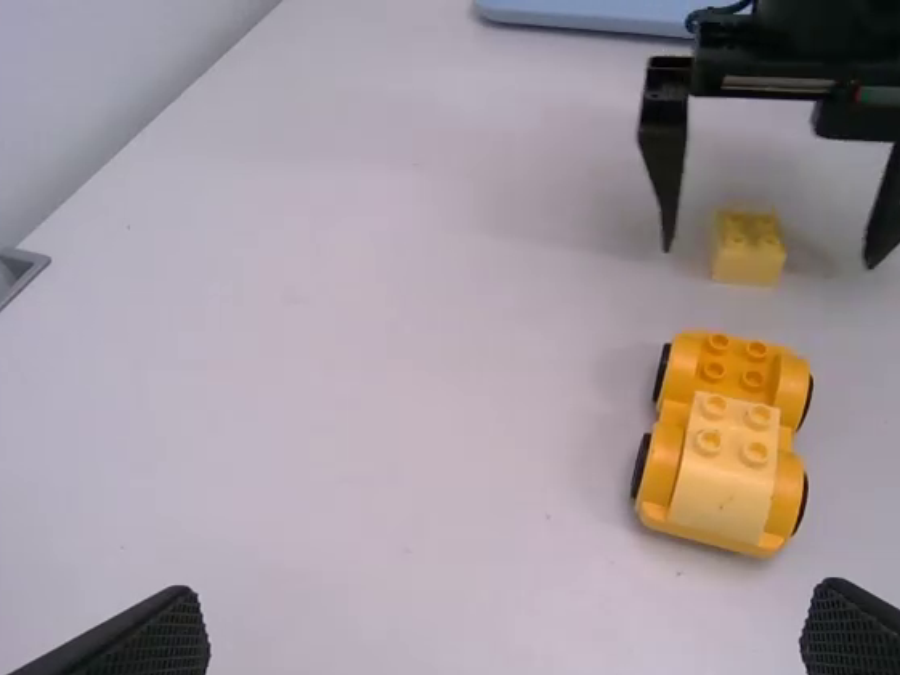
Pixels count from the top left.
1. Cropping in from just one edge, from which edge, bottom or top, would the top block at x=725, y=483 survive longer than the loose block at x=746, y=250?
Top
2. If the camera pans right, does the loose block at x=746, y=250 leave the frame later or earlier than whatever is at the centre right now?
Later
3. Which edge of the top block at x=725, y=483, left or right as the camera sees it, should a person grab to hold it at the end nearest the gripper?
Left
